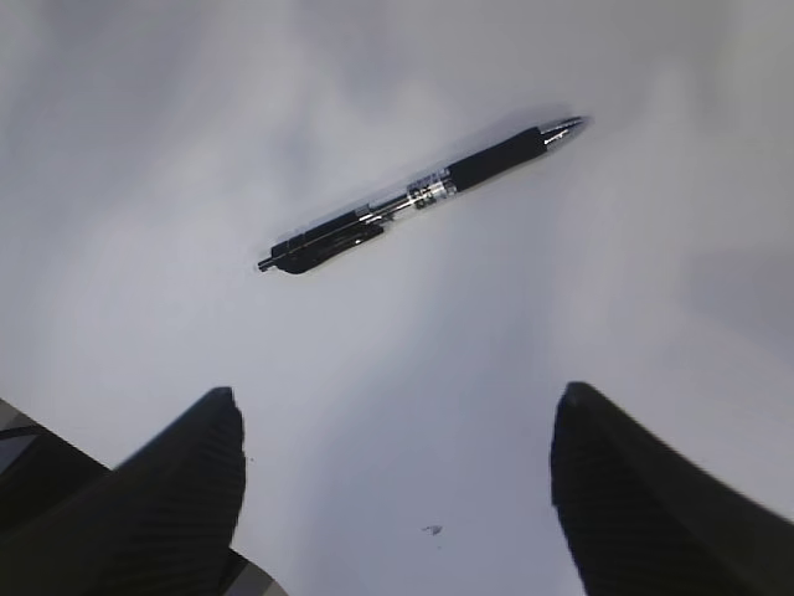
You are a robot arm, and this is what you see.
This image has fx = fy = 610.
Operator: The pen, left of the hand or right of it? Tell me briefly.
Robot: I'd say left.
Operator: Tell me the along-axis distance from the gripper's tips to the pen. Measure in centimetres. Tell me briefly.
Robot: 14.0 cm in the pointing direction.
